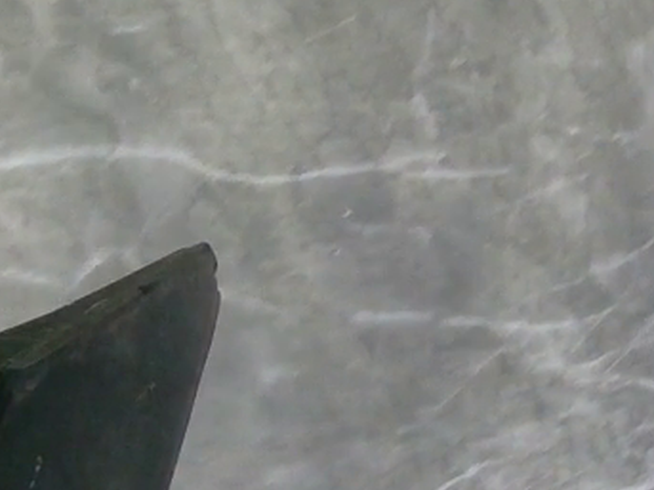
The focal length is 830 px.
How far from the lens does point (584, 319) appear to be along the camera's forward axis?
0.878 feet

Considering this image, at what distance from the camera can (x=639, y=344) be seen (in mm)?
286

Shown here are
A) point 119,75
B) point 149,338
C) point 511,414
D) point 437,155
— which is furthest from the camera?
point 511,414

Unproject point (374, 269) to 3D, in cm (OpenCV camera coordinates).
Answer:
(1.3, 0.6, 22.4)

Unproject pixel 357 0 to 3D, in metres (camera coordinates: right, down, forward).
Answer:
(0.007, -0.055, 0.186)

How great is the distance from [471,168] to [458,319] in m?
0.049

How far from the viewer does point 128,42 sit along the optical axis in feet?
0.567

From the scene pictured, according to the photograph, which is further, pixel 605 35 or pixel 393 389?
pixel 393 389

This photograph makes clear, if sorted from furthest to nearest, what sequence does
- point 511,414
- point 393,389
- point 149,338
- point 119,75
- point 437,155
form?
point 511,414, point 393,389, point 437,155, point 119,75, point 149,338

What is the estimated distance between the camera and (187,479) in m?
0.234

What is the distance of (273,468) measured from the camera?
24.4 cm

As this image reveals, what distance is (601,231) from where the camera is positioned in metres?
0.251

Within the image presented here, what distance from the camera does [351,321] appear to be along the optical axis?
23.0cm

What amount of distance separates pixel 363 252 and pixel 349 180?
2.2cm

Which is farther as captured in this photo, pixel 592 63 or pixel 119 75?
pixel 592 63

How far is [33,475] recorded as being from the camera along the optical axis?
0.327ft

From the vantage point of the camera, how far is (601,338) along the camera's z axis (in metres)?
0.276

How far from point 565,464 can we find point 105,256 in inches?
7.48

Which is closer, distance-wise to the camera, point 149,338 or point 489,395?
point 149,338

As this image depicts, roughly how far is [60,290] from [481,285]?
11.3 centimetres

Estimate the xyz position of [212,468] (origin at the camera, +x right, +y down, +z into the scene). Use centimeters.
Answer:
(-2.9, 5.9, 23.5)

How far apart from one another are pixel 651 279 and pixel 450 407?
8.1 cm

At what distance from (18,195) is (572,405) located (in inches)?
7.64
